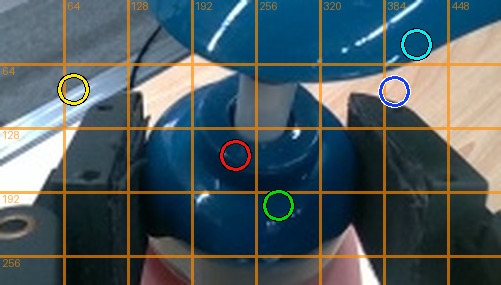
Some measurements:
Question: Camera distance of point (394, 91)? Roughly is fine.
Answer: Depth: 45 cm.

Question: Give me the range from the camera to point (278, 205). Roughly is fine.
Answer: Close to 8 cm.

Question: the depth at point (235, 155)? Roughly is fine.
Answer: Roughly 8 cm.

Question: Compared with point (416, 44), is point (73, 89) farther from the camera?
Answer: Yes

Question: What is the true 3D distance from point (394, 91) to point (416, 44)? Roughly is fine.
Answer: Just about 40 cm.

